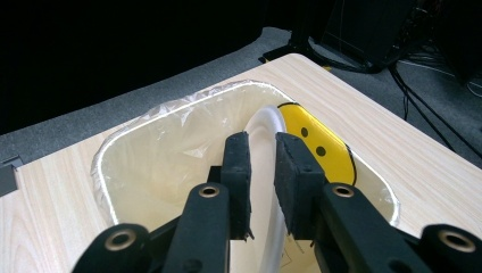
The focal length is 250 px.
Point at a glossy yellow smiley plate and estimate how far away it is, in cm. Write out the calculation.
Position in the image: (315, 141)
Edges: (287, 104), (354, 182)
Size in the image = sqrt((354 - 287)^2 + (182 - 104)^2) = 103 px
Actual size: about 7.9 cm
Depth = focal length * actual size / size in the image = 250 * 7.9 / 103 = 19.2 cm
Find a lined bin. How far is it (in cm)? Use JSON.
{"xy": [171, 154], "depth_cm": 21.7}
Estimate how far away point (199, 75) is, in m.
1.331
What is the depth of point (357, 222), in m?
0.059
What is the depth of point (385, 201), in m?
0.159
